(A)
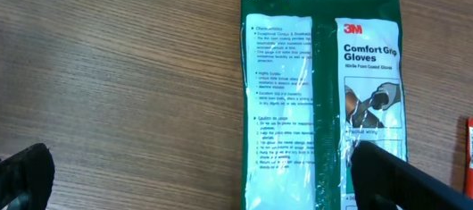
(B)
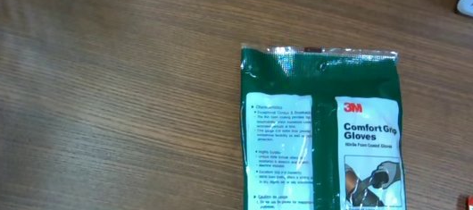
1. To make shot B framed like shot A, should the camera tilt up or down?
down
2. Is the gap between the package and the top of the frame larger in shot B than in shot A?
yes
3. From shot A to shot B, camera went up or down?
up
